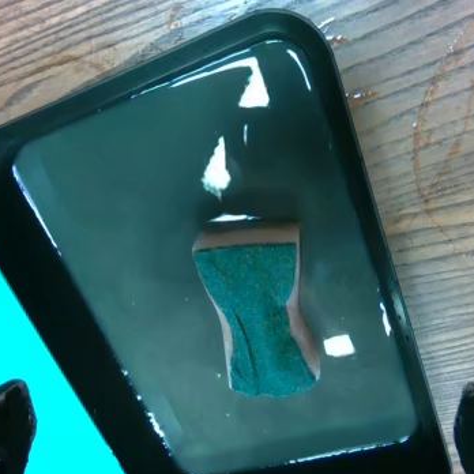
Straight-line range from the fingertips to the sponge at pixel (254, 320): 139 millimeters.
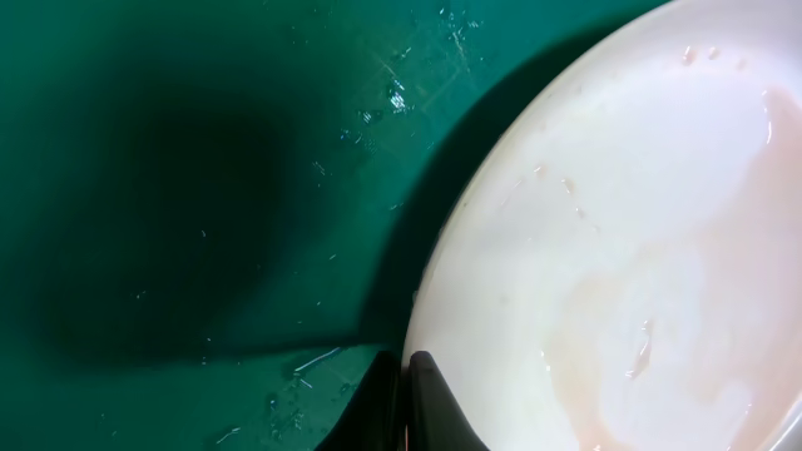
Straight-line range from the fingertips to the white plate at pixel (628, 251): 73 millimeters.
